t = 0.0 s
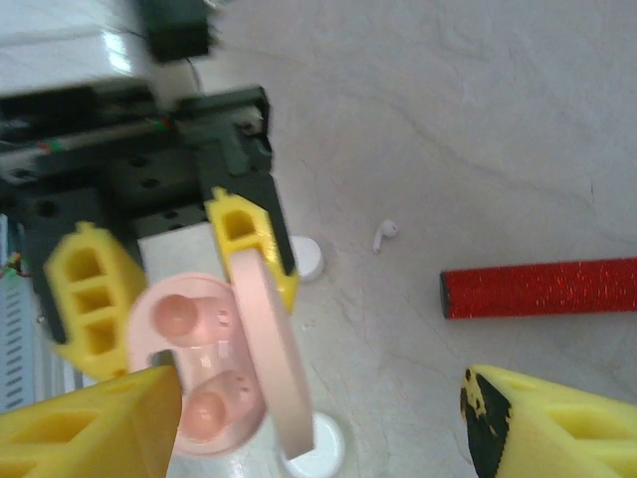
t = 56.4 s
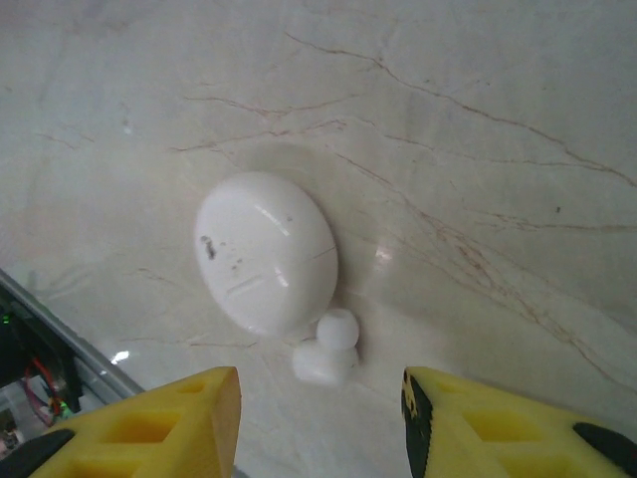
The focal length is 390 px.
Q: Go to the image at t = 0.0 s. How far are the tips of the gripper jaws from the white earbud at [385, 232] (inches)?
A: 11.2 in
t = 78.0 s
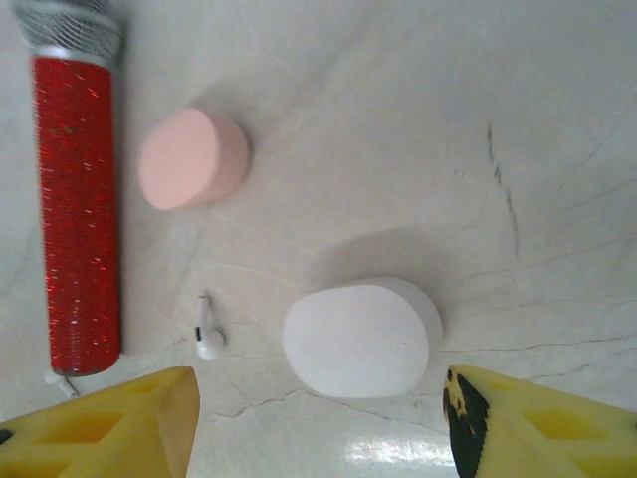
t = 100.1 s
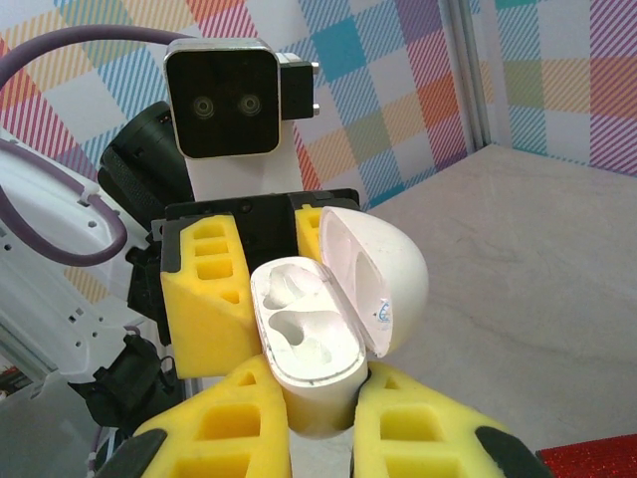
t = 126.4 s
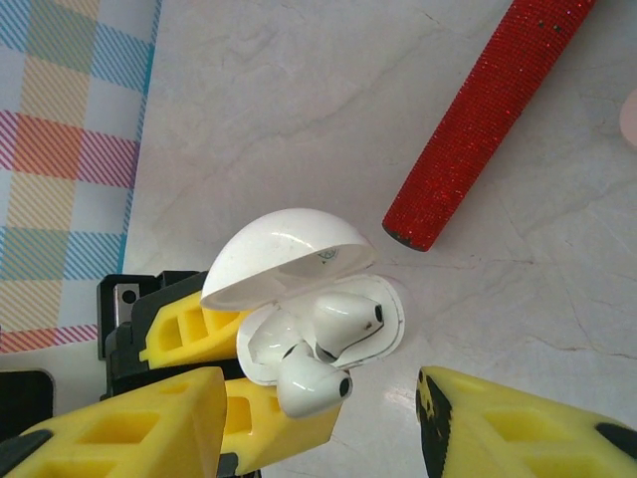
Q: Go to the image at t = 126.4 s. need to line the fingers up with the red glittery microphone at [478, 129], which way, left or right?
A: right
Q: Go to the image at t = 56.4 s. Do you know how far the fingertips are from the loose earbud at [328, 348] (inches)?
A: 0.8 in
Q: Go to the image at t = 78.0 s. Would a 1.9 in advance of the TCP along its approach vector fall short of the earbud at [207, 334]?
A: yep
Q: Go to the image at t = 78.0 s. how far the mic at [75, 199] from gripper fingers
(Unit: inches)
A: 7.8 in
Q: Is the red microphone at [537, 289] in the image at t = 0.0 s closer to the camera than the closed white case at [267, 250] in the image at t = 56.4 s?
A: nope
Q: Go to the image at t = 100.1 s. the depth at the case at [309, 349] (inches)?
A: 3.1 in
